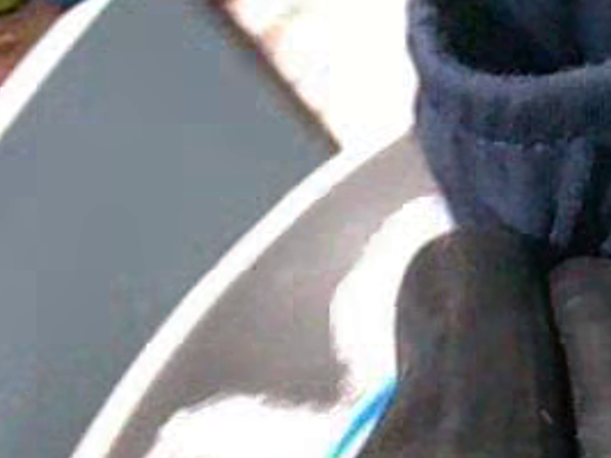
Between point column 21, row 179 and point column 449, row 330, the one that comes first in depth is point column 449, row 330.
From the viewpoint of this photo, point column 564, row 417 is 6 cm away.
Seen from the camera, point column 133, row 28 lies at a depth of 40 cm.
